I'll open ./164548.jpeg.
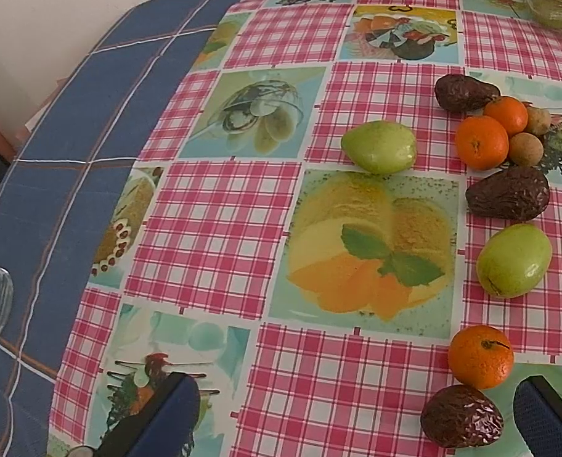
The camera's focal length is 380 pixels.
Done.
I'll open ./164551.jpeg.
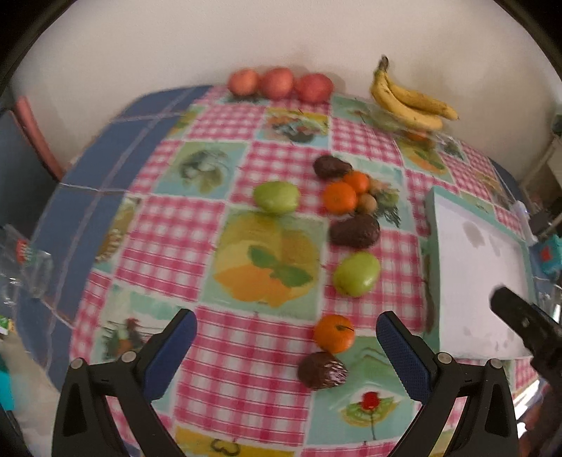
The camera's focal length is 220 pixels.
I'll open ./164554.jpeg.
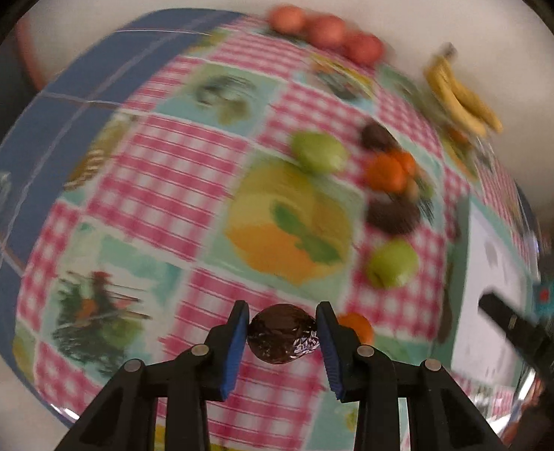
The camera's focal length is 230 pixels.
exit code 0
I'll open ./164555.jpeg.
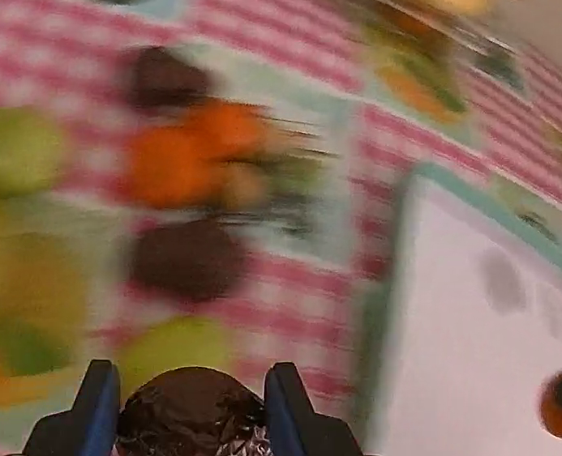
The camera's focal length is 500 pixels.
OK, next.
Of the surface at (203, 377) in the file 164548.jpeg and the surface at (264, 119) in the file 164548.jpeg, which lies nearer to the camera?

The surface at (203, 377) in the file 164548.jpeg

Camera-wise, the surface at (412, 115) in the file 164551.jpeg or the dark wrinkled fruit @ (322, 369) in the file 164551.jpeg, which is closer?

The dark wrinkled fruit @ (322, 369) in the file 164551.jpeg

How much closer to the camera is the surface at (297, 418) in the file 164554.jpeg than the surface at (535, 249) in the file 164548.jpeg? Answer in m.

0.045m

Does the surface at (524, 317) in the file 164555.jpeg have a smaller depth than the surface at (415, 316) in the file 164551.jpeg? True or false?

False

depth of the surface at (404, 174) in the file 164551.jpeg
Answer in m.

0.295m

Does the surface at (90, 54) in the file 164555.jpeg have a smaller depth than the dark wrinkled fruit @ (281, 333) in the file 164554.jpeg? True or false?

False

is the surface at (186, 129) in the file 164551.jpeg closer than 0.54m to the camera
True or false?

True

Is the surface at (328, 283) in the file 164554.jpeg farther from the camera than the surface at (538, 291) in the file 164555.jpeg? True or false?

False

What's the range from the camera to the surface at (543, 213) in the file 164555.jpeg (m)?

0.397m

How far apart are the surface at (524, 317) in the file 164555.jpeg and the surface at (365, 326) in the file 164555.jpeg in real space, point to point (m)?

0.153m

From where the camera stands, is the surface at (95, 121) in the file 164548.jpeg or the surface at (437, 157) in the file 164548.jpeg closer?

The surface at (437, 157) in the file 164548.jpeg

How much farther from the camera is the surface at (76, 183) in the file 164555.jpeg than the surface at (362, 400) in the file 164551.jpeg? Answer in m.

0.064m

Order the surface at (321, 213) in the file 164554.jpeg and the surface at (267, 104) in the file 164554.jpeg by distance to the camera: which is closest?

The surface at (321, 213) in the file 164554.jpeg

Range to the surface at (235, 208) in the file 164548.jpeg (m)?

0.289m

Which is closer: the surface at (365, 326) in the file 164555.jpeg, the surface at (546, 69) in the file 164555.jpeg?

The surface at (365, 326) in the file 164555.jpeg

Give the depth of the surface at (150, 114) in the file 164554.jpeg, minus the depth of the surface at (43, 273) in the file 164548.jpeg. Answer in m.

-0.124m

